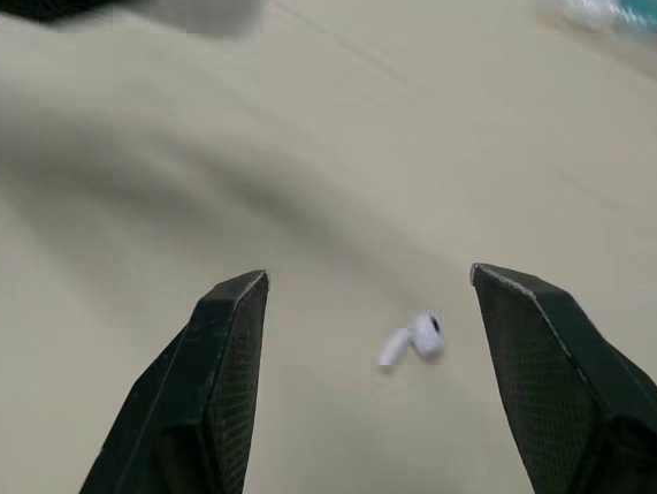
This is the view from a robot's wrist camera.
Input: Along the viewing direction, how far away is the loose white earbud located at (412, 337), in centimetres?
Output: It's roughly 18.6 cm from the lens.
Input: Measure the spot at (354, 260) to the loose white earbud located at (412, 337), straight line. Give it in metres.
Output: Roughly 0.046 m in a straight line.
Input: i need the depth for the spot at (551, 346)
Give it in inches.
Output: It's roughly 2.6 in from the lens.
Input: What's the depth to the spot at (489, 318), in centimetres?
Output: Roughly 9.3 cm.
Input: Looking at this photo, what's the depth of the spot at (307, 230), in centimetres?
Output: It's roughly 22.2 cm from the lens.
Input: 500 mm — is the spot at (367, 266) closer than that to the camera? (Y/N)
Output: Y.
